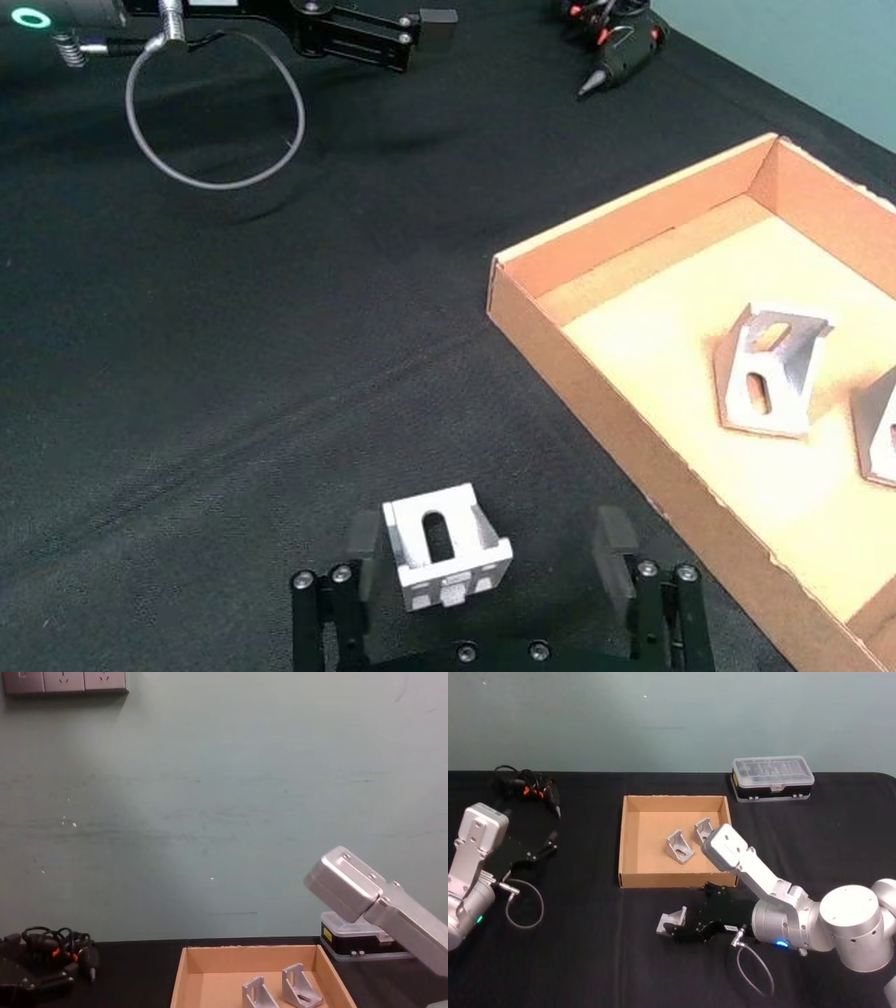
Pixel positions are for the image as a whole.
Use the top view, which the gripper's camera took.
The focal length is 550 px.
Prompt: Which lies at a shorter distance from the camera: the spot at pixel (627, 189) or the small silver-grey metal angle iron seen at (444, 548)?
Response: Closer: the small silver-grey metal angle iron seen at (444, 548)

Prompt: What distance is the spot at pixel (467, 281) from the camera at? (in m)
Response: Close to 0.290 m.

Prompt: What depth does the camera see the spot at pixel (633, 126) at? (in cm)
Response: It's 38.5 cm away.

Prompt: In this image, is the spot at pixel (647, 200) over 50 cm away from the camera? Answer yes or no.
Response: no

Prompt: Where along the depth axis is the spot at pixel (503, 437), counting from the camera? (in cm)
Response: I'd say 23.6 cm.

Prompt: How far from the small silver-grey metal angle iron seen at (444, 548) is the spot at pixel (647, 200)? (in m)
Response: Around 0.196 m, point to point.

